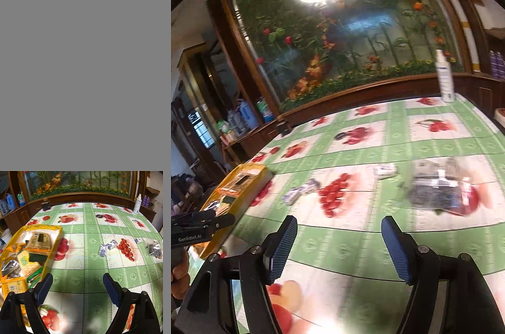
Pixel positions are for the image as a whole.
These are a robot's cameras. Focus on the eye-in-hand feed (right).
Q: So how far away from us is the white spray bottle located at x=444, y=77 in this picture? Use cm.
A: 34.2 cm
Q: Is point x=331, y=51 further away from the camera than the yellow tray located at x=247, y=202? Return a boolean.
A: True
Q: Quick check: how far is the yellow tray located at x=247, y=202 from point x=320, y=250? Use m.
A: 0.242 m
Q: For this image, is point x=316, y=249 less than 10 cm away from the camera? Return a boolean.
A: False
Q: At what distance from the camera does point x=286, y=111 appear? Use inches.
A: 57.7 in
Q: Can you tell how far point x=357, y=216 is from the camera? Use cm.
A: 20.7 cm
